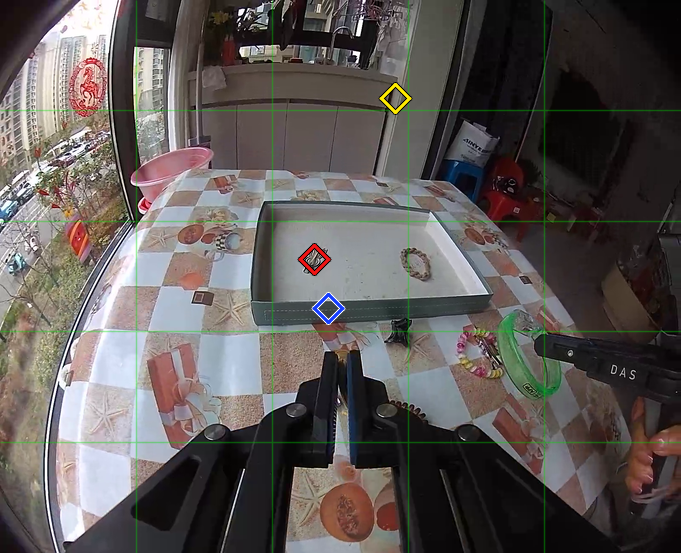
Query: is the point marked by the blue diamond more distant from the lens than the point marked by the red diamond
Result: Nope
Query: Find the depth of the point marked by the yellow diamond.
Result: Approximately 117.9 cm
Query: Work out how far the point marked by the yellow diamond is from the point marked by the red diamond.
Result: Approximately 138.6 cm
